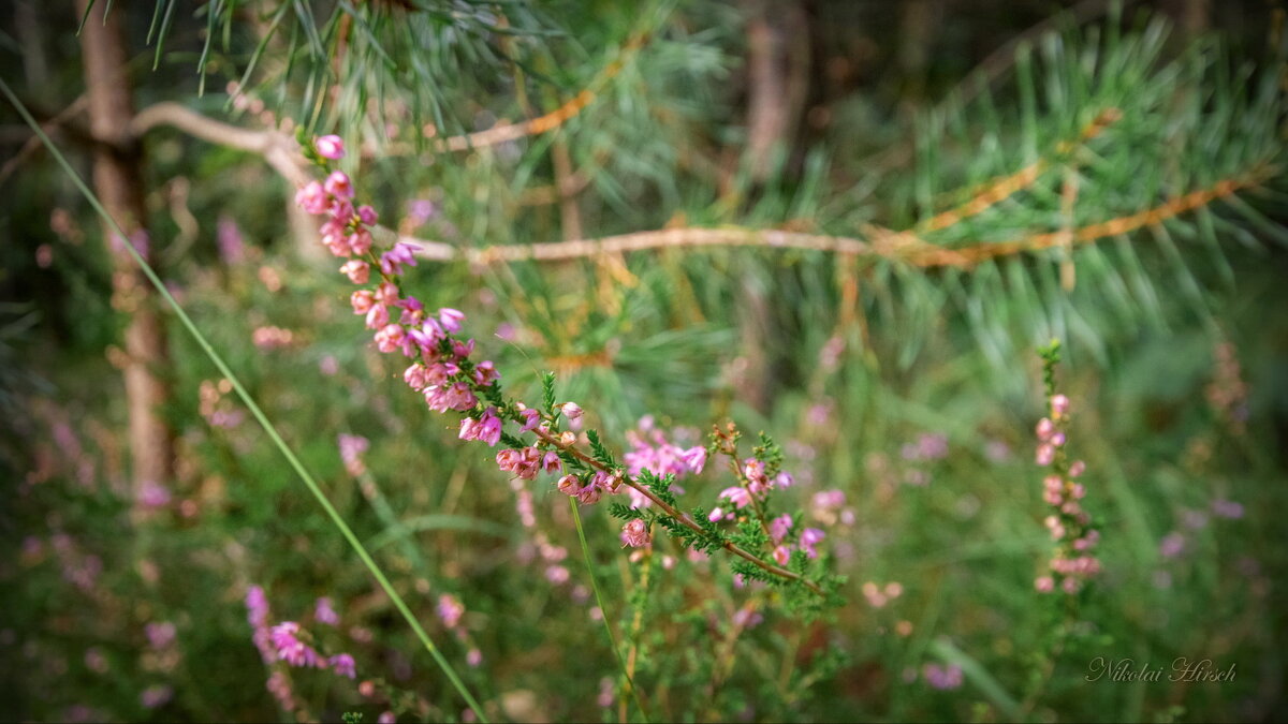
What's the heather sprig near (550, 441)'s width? I'd put it at 1.8 centimeters.
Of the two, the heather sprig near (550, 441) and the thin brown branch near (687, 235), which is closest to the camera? The heather sprig is closer.
